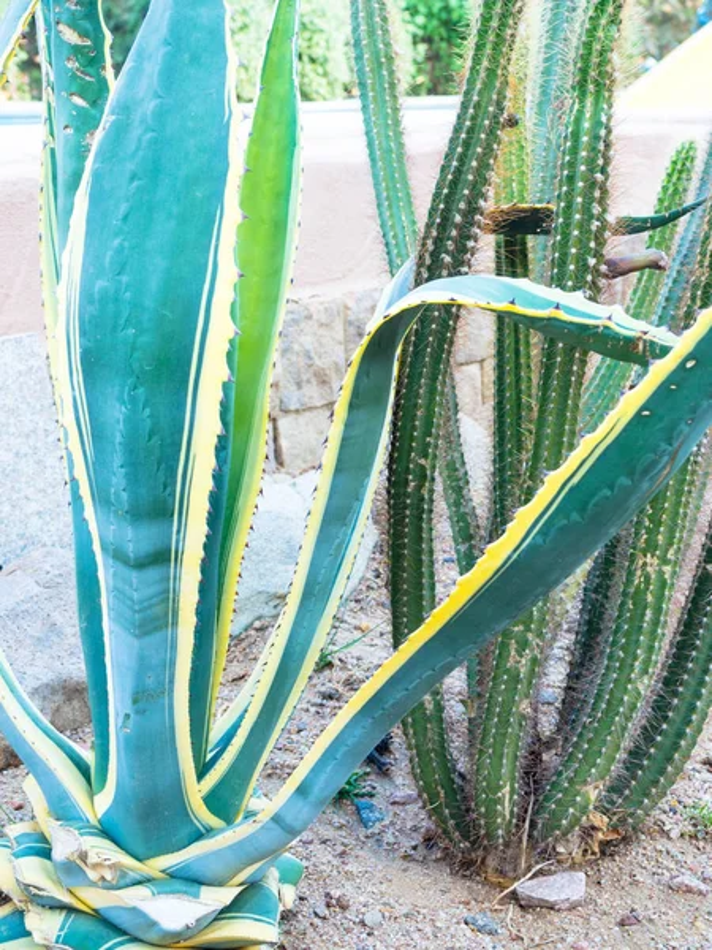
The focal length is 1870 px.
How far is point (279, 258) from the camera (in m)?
1.959
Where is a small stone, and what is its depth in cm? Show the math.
Position in the image: (552, 892)
Opposite edges: (518, 895), (584, 887)
Apparent size = sqrt((584 - 518)^2 + (895 - 887)^2) = 66 px
Actual size: about 8.2 cm
Depth = focal length * actual size / apparent size = 1870 * 8.2 / 66 = 232.3 cm
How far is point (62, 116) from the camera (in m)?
2.006
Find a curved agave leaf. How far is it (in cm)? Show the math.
Position in the image: (358, 493)
Opposite edges: (201, 792), (519, 284)
Apparent size = sqrt((519 - 201)^2 + (792 - 284)^2) = 599 px
Actual size: about 62.1 cm
Depth = focal length * actual size / apparent size = 1870 * 62.1 / 599 = 193.9 cm
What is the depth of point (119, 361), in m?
1.758
